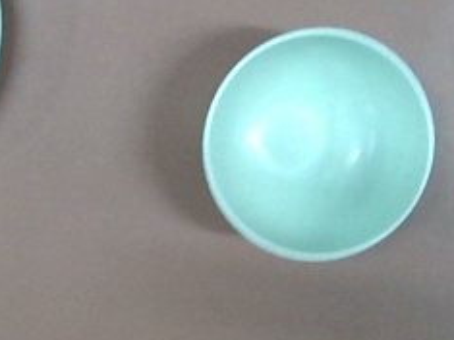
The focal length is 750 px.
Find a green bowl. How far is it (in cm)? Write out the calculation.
Position in the image: (317, 128)
Edges: (203, 143), (433, 143)
Size in the image = 433 - 203 = 230 px
Actual size: about 13.5 cm
Depth = focal length * actual size / size in the image = 750 * 13.5 / 230 = 44.0 cm
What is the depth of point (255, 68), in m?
0.45
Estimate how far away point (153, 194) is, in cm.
49.1
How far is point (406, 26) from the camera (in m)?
0.48
